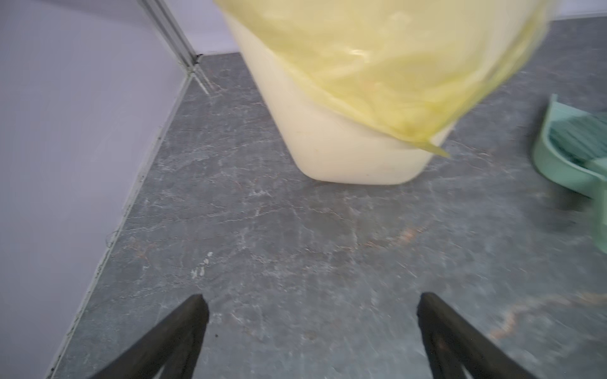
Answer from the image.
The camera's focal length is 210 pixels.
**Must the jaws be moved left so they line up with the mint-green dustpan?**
No.

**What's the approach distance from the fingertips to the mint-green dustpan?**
7 inches or so.

